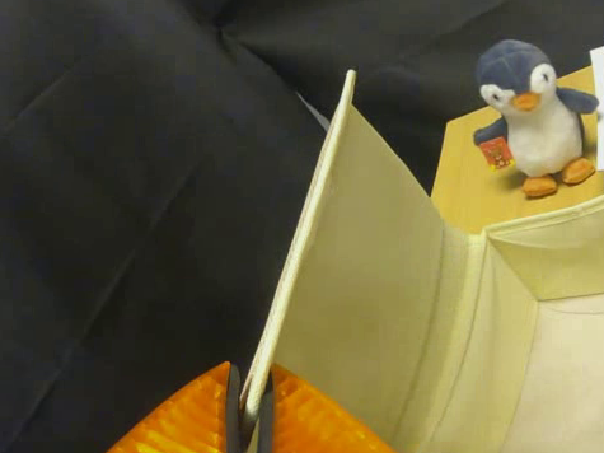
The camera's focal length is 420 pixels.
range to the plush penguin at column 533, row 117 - 45.3 cm
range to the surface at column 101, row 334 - 63.0 cm
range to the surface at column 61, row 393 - 56.1 cm
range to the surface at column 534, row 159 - 49.4 cm
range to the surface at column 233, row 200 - 86.0 cm
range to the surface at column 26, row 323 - 54.4 cm
